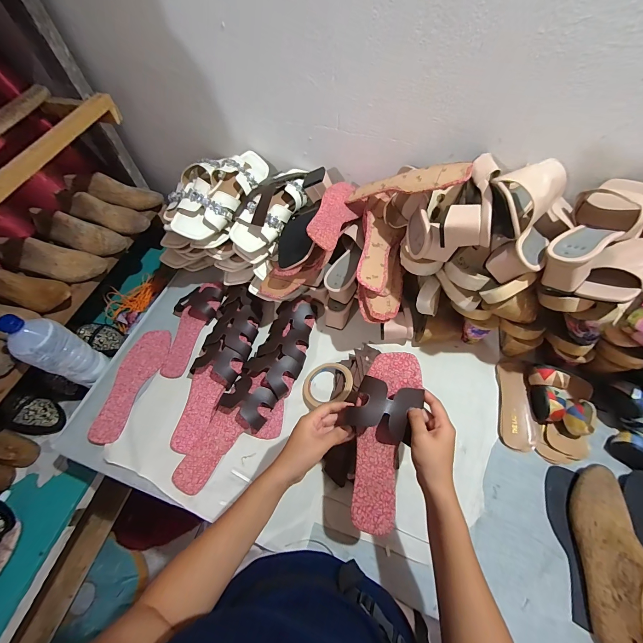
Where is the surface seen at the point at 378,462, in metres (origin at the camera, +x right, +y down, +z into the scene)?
(0.079, 0.195, 0.423)

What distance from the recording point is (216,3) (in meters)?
0.496

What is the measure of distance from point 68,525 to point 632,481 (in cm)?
109.3

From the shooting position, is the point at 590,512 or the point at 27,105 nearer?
the point at 590,512

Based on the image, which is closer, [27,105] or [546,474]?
[546,474]

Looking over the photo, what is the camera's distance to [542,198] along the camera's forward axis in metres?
0.417

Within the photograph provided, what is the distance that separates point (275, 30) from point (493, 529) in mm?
894

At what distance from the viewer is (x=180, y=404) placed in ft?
1.990

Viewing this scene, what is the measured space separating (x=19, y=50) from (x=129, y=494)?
1.298 meters

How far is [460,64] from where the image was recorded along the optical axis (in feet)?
1.510

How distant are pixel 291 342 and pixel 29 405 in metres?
0.652

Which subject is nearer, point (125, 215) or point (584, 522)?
point (584, 522)

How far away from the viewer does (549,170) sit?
1.382ft

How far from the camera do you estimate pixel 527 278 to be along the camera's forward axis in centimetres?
46.8

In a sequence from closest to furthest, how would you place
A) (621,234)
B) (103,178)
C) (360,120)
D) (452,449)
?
(452,449) < (621,234) < (360,120) < (103,178)

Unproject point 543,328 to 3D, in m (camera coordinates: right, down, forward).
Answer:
(0.402, 0.012, 0.550)

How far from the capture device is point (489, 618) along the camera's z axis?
0.309 meters

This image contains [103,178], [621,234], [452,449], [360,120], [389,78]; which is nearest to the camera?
[452,449]

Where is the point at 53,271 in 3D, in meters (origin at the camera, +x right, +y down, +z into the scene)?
(-0.600, -0.113, 0.681)

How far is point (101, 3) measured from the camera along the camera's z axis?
58.6 cm

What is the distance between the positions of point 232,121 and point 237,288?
36.3 cm

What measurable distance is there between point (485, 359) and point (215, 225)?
608mm

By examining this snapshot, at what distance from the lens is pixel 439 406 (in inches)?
16.19
